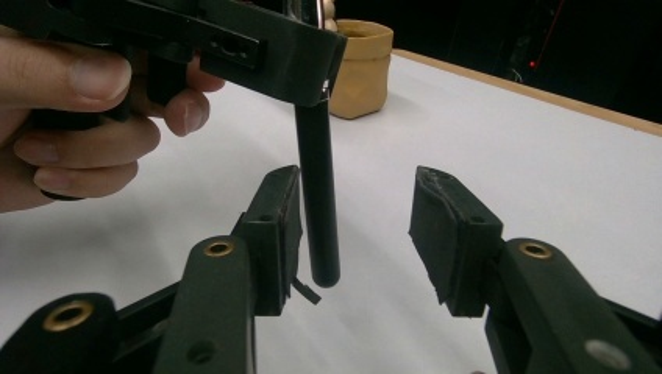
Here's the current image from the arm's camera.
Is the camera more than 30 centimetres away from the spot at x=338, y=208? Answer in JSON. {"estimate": false}
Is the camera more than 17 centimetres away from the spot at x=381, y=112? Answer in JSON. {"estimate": true}
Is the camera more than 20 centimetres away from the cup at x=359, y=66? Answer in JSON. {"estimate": true}
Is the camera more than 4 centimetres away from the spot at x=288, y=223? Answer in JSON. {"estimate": true}
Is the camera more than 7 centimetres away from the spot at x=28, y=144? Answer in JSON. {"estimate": true}
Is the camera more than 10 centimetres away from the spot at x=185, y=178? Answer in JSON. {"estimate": true}
